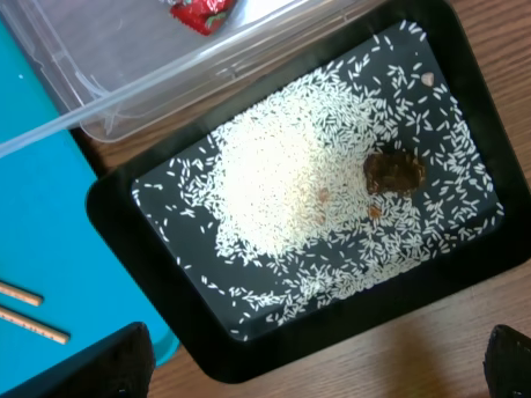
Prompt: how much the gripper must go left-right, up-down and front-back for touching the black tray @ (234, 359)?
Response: left by 7.2 centimeters / down by 17.9 centimeters / forward by 16.3 centimeters

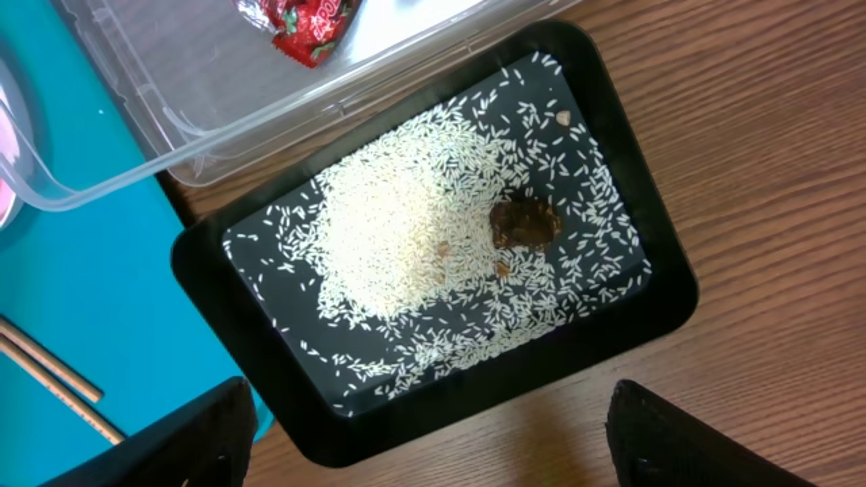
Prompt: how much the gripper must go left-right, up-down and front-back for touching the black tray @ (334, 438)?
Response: left by 6.9 centimeters / down by 19.0 centimeters / forward by 15.7 centimeters

